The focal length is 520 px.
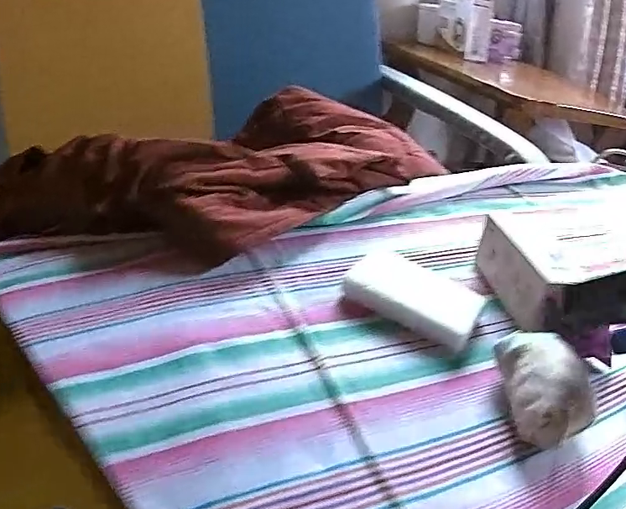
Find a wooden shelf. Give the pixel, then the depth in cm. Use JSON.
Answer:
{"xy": [505, 86], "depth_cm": 103.0}

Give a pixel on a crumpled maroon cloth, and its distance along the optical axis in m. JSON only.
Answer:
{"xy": [195, 179], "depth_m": 0.397}

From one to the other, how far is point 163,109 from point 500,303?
712 millimetres

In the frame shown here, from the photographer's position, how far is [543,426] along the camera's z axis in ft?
0.858

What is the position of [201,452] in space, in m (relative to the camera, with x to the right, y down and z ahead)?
(-0.056, 0.101, 0.247)

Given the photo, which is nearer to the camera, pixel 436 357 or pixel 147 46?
pixel 436 357

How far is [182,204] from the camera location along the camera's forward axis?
15.00 inches

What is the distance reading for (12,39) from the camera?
0.740m

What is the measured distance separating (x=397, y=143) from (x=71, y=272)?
1.635 feet

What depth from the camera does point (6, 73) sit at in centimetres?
75.2

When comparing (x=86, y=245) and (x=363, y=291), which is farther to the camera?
(x=86, y=245)

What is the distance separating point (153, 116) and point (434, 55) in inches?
28.67

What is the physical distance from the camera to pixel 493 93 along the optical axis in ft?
3.334

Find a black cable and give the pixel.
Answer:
(625,463)

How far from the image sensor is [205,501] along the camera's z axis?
22.2cm

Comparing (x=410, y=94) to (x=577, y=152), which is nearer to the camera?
(x=410, y=94)

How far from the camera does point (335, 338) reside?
334mm

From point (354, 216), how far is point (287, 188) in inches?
2.58

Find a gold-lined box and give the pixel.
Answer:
[27, 380]

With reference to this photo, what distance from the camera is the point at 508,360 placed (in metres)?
0.300

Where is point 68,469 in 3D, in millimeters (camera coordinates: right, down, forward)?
(-126, 108, 228)
